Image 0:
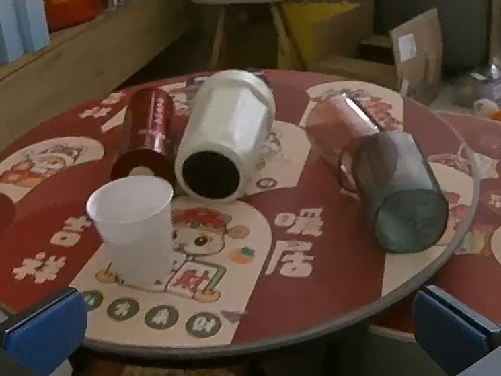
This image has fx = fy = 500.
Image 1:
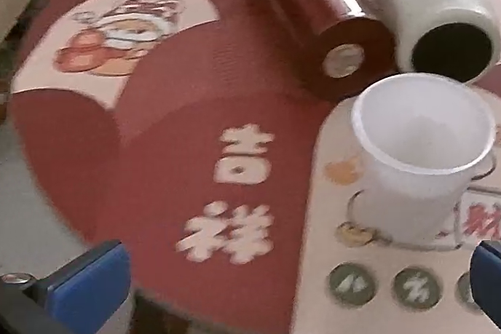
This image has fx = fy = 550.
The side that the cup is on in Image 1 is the right.
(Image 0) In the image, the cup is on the left.
